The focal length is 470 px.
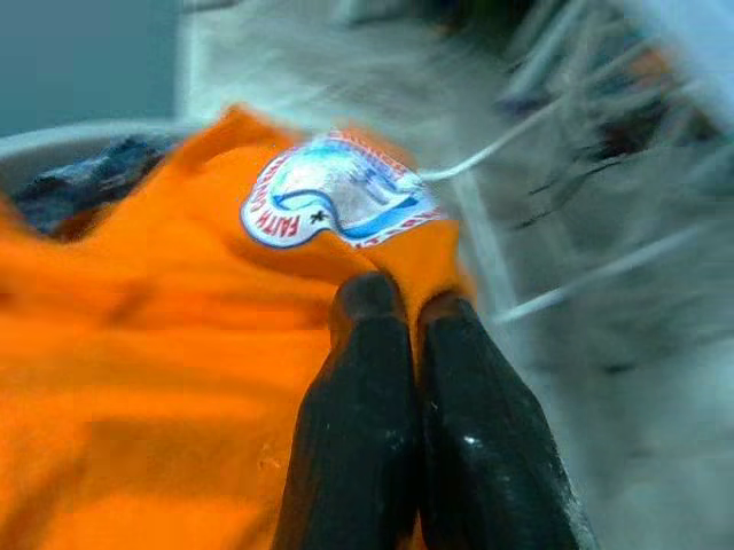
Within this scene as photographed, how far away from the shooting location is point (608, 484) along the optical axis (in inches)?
34.82

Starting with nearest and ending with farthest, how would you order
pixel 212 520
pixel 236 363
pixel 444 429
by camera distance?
pixel 444 429
pixel 212 520
pixel 236 363

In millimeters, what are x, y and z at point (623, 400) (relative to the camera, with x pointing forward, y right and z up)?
(1004, 549, -271)

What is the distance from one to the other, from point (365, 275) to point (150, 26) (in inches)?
10.89

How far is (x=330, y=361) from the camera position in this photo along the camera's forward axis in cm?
7.1

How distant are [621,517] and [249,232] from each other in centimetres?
100.1

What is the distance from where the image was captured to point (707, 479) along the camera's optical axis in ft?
3.186

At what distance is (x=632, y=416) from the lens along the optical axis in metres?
0.989

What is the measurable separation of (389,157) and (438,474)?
0.100m

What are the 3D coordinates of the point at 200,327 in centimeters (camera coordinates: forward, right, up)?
(11.9, -4.3, -1.3)

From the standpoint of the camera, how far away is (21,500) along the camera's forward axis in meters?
0.082

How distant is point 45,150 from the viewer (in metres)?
0.215

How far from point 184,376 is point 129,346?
0.82 inches

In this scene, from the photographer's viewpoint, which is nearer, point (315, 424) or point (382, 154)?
point (315, 424)

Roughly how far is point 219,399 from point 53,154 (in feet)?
0.615

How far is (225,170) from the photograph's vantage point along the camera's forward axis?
0.500 ft

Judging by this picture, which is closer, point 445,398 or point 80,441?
point 445,398

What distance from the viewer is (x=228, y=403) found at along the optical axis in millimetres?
98

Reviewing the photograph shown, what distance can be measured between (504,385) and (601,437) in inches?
40.34

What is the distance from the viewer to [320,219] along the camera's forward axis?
0.117 metres

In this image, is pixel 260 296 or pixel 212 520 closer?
pixel 212 520

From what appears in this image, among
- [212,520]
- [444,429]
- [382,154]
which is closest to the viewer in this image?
[444,429]

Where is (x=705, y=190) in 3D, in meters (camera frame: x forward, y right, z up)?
(0.850, 0.619, 0.158)
